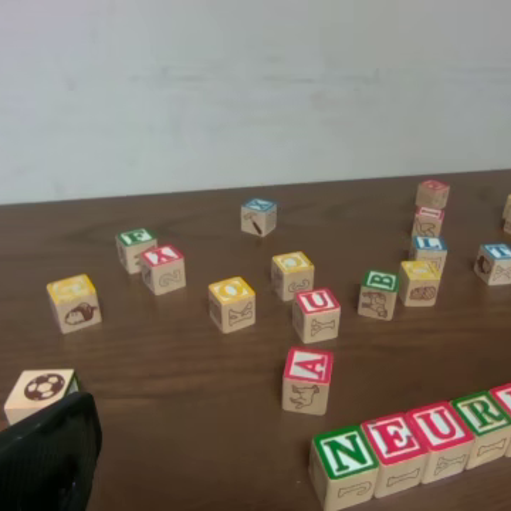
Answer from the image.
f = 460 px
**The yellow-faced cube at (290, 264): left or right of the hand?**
To bring the tool in line with the yellow-faced cube at (290, 264), nudge it left.

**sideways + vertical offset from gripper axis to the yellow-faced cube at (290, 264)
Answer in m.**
The alignment correction needed for the yellow-faced cube at (290, 264) in the gripper's frame is 0.02 metres left and 0.11 metres down.

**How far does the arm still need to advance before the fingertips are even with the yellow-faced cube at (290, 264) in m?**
The yellow-faced cube at (290, 264) lies ahead of the gripper tips, along the gripper axis, by 0.29 metres.

